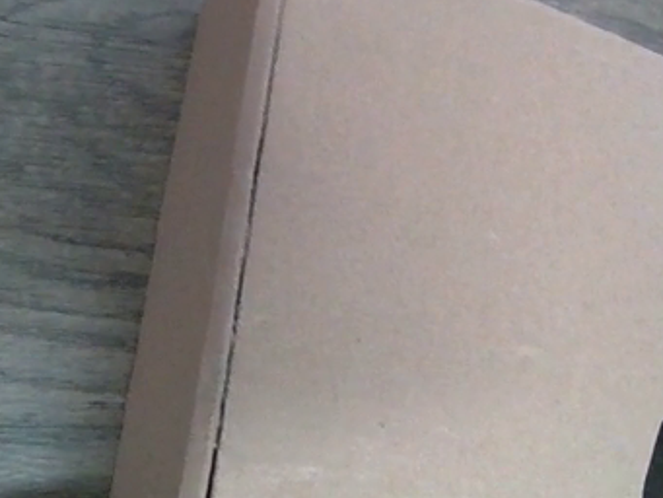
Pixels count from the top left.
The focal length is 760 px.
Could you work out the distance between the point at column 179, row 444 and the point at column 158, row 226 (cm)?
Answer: 7.8 cm
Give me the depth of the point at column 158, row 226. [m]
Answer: 0.224 m
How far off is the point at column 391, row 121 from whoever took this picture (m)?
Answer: 0.191 m
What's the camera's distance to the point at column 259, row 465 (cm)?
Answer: 16.4 cm
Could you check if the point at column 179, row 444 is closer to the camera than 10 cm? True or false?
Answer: false
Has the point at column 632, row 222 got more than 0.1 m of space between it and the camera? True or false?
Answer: true
